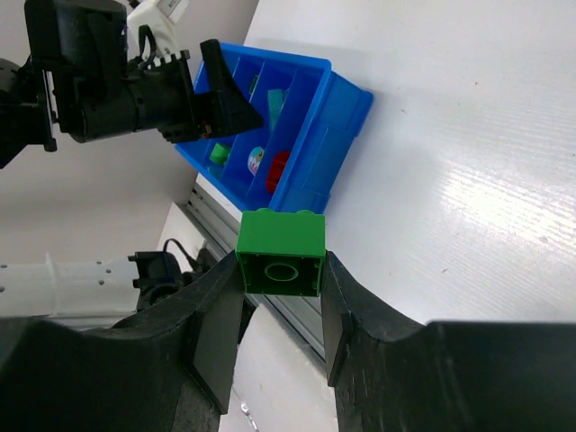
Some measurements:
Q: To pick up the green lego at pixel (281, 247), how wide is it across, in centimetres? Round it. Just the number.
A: 3
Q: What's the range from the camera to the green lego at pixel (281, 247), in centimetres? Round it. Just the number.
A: 12
